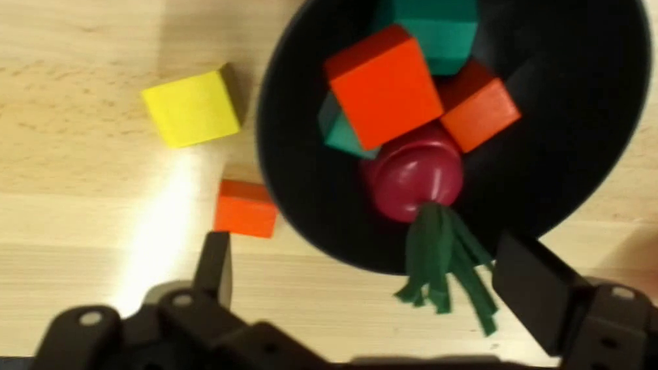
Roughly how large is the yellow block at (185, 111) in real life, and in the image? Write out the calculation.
Real size ~ 3.9 cm
Endpoints: (154, 121), (230, 99)
Size in pixels = sqrt((230 - 154)**2 + (121 - 99)**2) = 79 px
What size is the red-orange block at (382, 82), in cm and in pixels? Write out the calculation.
Real size ~ 4.3 cm
Endpoints: (361, 40), (407, 131)
Size in pixels = sqrt((407 - 361)**2 + (131 - 40)**2) = 102 px
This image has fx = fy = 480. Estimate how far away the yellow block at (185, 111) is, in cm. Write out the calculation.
Distance = focal length * real size / size in pixels = 480 * 3.9 / 79 = 23.7 cm
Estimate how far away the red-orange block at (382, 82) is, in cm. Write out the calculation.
Distance = focal length * real size / size in pixels = 480 * 4.3 / 102 = 20.2 cm
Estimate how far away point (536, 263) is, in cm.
13.6
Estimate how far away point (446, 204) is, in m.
0.247
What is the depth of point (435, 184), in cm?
23.7
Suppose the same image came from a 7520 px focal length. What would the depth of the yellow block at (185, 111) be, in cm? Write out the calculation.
Distance = focal length * real size / size in pixels = 7520 * 3.9 / 79 = 371.2 cm
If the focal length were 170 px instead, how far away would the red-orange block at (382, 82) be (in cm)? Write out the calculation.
Distance = focal length * real size / size in pixels = 170 * 4.3 / 102 = 7.2 cm
